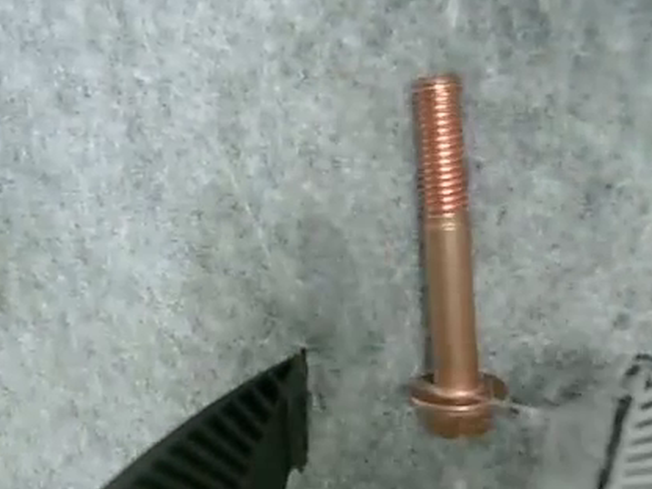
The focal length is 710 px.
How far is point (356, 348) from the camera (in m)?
0.186
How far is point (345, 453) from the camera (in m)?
0.198
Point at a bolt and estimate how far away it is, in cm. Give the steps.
Pixel: (444, 246)
Endpoints: (458, 80), (458, 436)
Size in the image = 436 − 80 = 356 px
Actual size ≈ 8.0 cm
Distance from the camera = focal length × actual size ÷ size in the image = 710 × 8.0 ÷ 356 = 16.0 cm
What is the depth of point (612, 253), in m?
0.146
